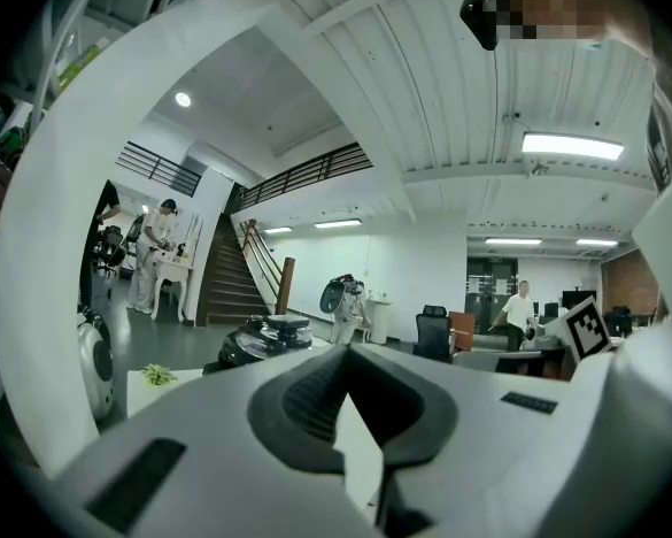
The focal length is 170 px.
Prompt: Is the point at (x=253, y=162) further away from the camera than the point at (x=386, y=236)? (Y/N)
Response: Y

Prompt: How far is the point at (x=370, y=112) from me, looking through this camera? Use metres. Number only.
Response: 1.29

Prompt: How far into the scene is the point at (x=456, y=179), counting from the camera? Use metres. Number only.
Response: 1.75

